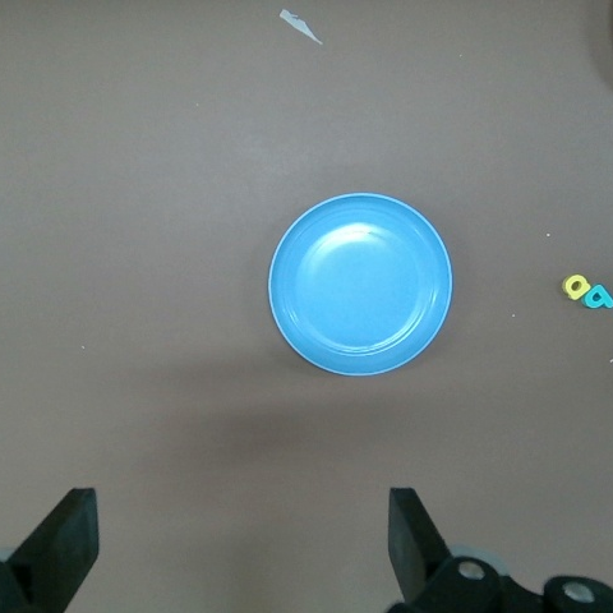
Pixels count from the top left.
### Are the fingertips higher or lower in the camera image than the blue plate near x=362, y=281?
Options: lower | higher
lower

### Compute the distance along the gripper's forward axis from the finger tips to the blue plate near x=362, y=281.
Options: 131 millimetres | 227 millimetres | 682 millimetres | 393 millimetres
393 millimetres

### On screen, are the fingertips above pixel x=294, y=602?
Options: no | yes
yes

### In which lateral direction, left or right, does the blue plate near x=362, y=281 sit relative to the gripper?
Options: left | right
right

